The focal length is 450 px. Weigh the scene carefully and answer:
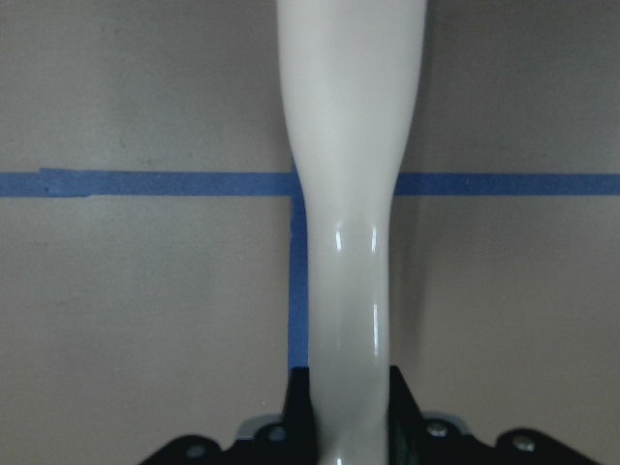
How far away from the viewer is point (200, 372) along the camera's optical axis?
0.699ft

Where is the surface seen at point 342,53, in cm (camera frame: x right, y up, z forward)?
(0.6, 4.2, 10.8)

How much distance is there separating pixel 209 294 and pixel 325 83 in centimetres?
12.0

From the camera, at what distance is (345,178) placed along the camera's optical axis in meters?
0.115

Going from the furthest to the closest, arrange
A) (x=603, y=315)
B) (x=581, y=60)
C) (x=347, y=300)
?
(x=603, y=315), (x=581, y=60), (x=347, y=300)

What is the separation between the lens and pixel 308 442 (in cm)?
11.6

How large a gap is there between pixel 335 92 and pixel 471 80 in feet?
0.307

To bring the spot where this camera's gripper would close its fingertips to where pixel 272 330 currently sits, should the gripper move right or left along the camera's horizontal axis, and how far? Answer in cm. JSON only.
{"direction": "left", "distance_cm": 3.1}

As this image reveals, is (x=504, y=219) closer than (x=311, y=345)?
No

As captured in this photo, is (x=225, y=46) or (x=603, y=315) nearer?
(x=225, y=46)

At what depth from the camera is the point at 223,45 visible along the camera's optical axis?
0.538 ft

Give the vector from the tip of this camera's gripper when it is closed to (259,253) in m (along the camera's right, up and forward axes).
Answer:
(-0.035, 0.050, 0.035)

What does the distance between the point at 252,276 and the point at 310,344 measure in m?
0.078

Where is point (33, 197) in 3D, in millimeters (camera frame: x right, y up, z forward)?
(-111, 13, 176)

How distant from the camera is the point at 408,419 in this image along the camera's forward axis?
121 mm

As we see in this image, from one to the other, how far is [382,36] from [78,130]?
122 mm

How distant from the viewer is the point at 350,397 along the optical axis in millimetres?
122

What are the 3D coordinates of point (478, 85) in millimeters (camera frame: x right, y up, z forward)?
(65, 58, 180)

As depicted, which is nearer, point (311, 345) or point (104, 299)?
point (311, 345)

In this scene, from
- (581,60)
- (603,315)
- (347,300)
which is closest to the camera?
(347,300)

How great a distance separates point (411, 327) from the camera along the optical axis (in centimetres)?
21.8

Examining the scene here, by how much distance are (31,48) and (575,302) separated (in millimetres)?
261

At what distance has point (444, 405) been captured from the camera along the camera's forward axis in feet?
0.781

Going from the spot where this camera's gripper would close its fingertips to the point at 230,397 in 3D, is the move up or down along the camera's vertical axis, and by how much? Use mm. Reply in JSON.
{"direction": "down", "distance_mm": 23}

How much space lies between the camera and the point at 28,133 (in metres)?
0.168

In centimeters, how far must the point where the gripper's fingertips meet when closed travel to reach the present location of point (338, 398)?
4.1

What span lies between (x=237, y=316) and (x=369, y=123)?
0.407ft
